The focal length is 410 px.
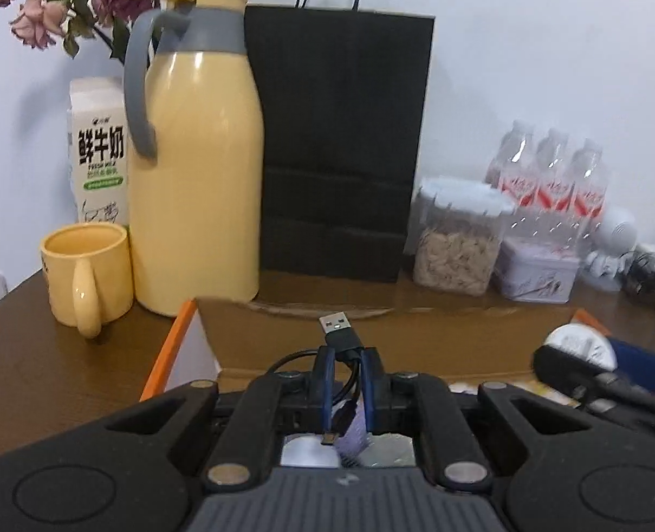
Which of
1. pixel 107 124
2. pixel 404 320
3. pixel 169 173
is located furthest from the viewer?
pixel 107 124

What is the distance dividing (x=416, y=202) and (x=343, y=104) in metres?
0.158

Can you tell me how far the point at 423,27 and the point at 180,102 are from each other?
0.270m

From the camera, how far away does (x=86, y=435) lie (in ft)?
0.208

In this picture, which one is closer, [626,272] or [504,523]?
[504,523]

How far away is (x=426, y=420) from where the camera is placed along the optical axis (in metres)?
0.077

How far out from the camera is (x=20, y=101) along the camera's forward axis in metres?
0.542

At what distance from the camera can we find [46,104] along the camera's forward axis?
1.786 ft

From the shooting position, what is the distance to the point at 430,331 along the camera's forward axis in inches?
12.07

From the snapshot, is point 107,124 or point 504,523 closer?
point 504,523

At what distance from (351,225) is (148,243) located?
0.237 metres

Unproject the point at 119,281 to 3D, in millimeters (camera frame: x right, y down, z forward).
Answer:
(-202, 16, 356)

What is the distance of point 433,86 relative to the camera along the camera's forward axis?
0.514 m

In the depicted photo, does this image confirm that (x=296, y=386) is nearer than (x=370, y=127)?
Yes

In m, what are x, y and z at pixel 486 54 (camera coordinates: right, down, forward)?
(0.223, -0.301, 0.487)

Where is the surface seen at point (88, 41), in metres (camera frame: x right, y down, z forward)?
(-0.398, -0.361, 0.503)

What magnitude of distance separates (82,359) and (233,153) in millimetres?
228

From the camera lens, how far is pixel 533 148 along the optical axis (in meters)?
0.526

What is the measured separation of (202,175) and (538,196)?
0.447 meters

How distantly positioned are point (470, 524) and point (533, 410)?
4.1 cm

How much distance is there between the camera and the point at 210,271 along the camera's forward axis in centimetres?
37.5

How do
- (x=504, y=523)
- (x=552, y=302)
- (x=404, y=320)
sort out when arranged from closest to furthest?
(x=504, y=523), (x=404, y=320), (x=552, y=302)

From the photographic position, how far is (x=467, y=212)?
44.5 cm
